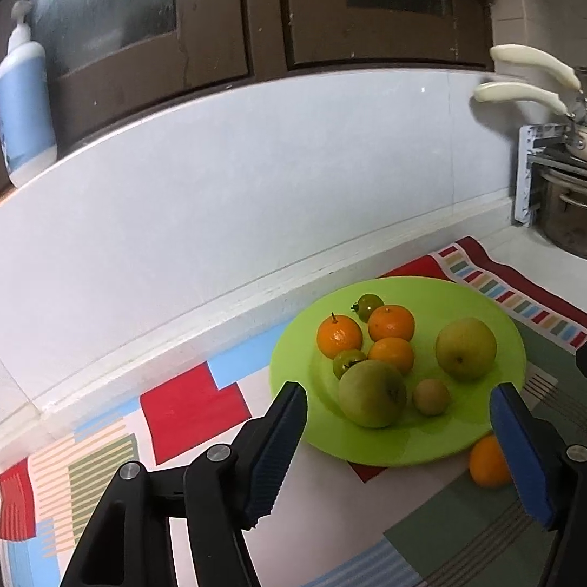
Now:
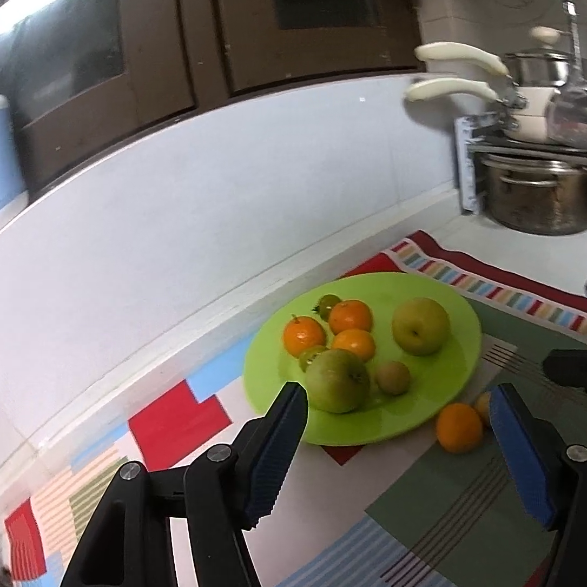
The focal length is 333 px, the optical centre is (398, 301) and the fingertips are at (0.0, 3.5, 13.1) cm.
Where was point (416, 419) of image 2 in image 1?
[450, 446]
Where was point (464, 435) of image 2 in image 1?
[497, 469]
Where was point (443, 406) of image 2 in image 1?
[480, 437]
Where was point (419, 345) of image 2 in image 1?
[464, 371]
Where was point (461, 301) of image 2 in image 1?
[508, 323]
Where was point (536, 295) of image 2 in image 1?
[581, 325]
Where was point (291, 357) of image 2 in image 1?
[324, 358]
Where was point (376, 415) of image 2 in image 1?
[406, 433]
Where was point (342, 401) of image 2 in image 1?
[374, 416]
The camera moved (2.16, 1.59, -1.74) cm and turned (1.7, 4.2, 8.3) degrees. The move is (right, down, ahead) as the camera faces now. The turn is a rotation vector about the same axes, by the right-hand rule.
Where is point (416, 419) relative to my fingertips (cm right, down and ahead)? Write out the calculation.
In image 1: (450, 446)
Lens distortion: too large to triangulate
Depth by eye: about 22.2 cm
Right of the camera: about 1.3 cm
Down from the camera: about 8.2 cm
Offset = (right, down, depth) - fingertips = (1.3, 8.2, 22.2) - (0.0, 3.5, 13.1) = (1.3, 4.7, 9.1) cm
Between the fingers? no
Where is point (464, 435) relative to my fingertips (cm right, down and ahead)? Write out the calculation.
In image 1: (497, 469)
Lens distortion: too large to triangulate
Depth by eye: about 20.1 cm
Right of the camera: about 4.3 cm
Down from the camera: about 8.7 cm
Offset = (right, down, depth) - fingertips = (4.3, 8.7, 20.1) - (0.0, 3.5, 13.1) = (4.3, 5.2, 7.0) cm
Between the fingers? no
